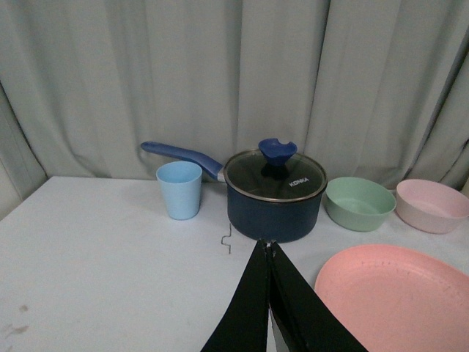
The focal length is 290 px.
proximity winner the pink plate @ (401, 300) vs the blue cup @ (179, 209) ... the pink plate
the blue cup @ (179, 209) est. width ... 0.065 m
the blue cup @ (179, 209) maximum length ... 0.103 m
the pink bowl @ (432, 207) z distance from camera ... 0.568 m
